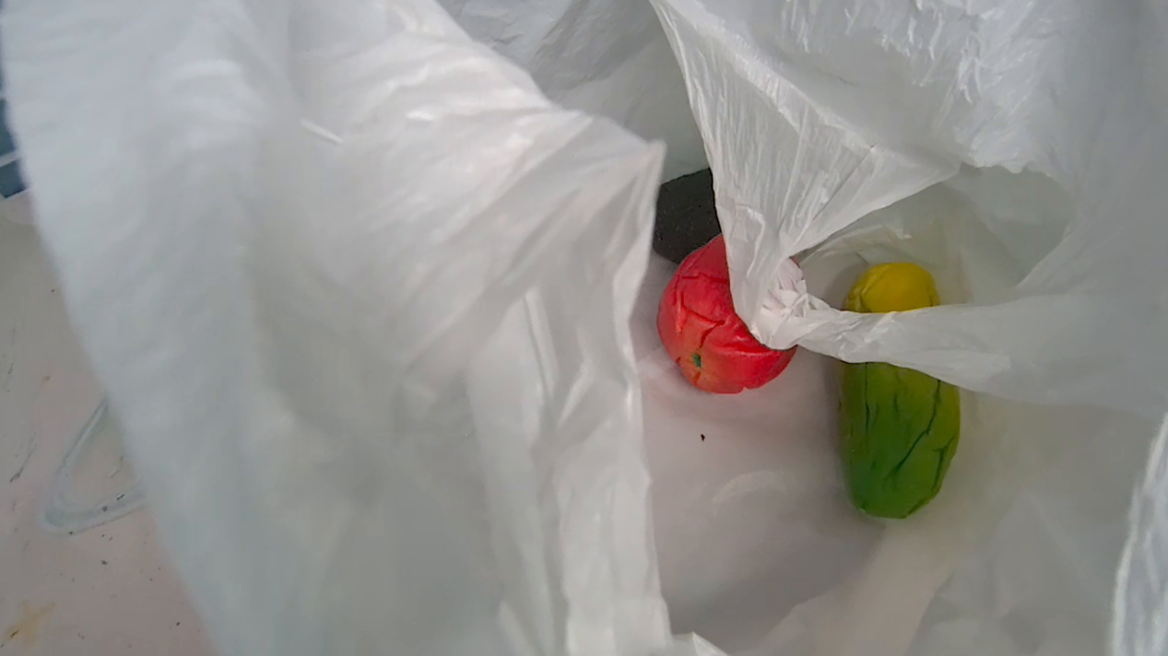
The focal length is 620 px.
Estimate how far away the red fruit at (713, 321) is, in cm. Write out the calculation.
Actual size ≈ 6.2 cm
Opposite edges: (678, 268), (755, 386)
Size in the image = √((755 - 678)² + (386 - 268)²) = 141 px
Depth = focal length · actual size / size in the image = 620 · 6.2 / 141 = 27.3 cm
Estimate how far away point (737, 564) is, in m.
0.283
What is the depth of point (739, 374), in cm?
28.4
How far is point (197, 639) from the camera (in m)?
0.296
